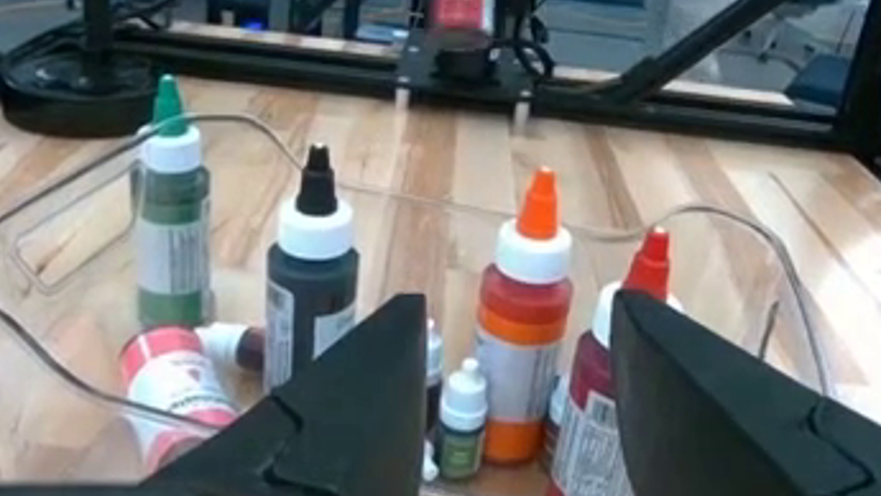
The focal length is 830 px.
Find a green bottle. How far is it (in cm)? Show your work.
Position in the image: (174, 180)
Endpoints: (137, 202), (209, 200)
Size in the image = √((209 - 137)² + (202 - 200)²) = 72 px
Physical size ≈ 3.1 cm
Distance from the camera = focal length · physical size / size in the image = 830 · 3.1 / 72 = 35.7 cm
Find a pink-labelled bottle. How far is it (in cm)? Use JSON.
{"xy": [588, 489], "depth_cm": 29.5}
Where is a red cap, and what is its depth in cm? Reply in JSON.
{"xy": [652, 262], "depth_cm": 26.7}
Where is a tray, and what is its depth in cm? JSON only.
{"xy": [39, 279], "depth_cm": 42.3}
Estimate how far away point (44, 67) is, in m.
0.640
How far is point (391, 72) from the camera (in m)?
0.778
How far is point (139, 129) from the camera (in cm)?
62.5
